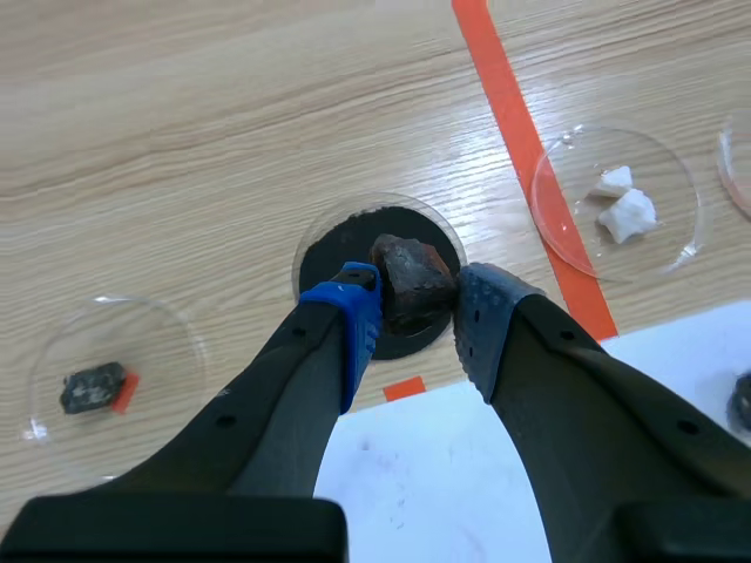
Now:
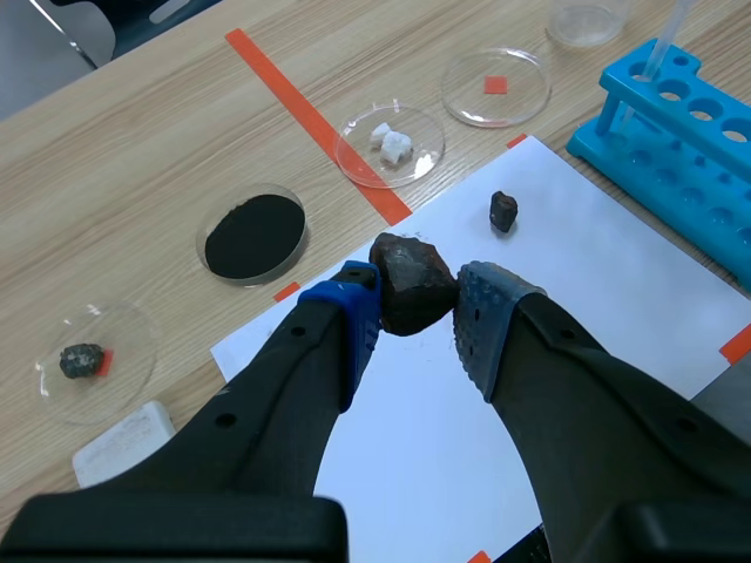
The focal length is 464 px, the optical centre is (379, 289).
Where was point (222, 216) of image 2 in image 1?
[338, 220]
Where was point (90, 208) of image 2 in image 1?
[149, 120]
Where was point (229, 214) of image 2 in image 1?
[349, 220]
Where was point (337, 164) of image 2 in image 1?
[529, 202]
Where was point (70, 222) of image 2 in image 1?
[116, 132]
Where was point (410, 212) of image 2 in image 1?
[614, 332]
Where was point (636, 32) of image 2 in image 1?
out of view
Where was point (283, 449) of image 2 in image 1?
on the gripper
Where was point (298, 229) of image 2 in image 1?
hidden
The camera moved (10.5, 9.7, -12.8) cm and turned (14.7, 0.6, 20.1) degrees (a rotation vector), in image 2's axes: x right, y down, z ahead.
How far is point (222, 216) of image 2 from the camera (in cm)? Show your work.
In image 1: (338, 220)
Lens distortion: small
With the camera's turn undone = (338, 220) rotated by (-14.7, -0.6, -20.1) degrees = (333, 357)
Parallax in y = 357 - 216 = 141 px
Pixels from centre = 357 - 289 = 68 px
Depth = (focal length * move down - pixels from centre * move ahead) / parallax = (464 * 9.7 - 68 * (-12.8)) / 141 = (4500.8 - (-870.4)) / 141 = 5371.2 / 141 = 38.1 cm
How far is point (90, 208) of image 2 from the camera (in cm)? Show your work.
In image 1: (149, 120)
Lens distortion: small
With the camera's turn undone = (149, 120) rotated by (-14.7, -0.6, -20.1) degrees = (129, 329)
Parallax in y = 329 - 208 = 121 px
Pixels from centre = 329 - 289 = 40 px
Depth = (focal length * move down - pixels from centre * move ahead) / parallax = (464 * 9.7 - 40 * (-12.8)) / 121 = (4500.8 - (-512)) / 121 = 5012.8 / 121 = 41.4 cm
